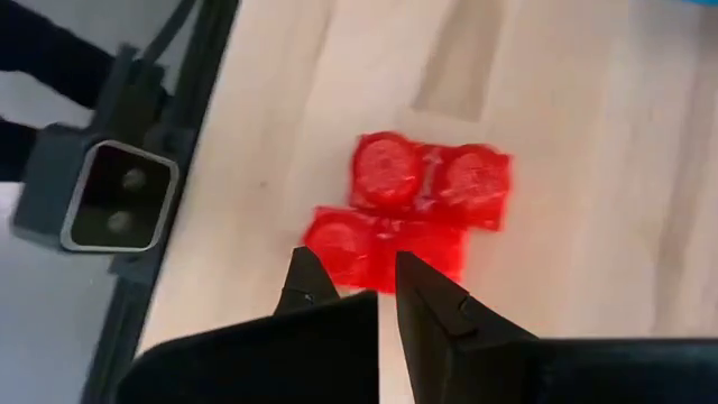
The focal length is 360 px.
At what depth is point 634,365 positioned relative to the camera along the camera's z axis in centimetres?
3.4

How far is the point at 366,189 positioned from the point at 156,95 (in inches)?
4.56

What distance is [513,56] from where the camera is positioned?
0.551 feet

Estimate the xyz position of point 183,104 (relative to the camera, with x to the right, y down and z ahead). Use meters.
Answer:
(-0.094, -0.050, 0.186)

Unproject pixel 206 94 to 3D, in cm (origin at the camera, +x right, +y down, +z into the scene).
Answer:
(-8.2, -5.6, 18.8)

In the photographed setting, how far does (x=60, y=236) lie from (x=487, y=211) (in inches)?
6.17

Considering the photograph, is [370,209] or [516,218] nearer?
[370,209]

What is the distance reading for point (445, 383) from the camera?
6.2 cm

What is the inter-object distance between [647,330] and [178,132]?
229 millimetres

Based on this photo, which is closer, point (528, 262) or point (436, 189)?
point (436, 189)

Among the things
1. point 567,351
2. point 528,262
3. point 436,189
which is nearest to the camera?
point 567,351

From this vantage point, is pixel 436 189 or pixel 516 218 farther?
pixel 516 218

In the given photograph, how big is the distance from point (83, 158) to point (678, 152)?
23.8cm

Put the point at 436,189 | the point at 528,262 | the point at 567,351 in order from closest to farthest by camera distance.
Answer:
1. the point at 567,351
2. the point at 436,189
3. the point at 528,262

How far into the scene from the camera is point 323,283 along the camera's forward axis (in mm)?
80

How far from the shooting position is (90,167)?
13.6 cm

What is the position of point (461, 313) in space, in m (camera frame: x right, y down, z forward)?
(0.018, 0.021, 0.068)

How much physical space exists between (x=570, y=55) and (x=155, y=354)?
190 millimetres

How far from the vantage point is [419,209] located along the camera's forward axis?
0.14 meters

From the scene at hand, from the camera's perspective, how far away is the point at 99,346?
18.0 cm

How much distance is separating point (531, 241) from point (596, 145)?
0.167ft

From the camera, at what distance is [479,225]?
14.0 cm

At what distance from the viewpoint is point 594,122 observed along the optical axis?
0.16 m
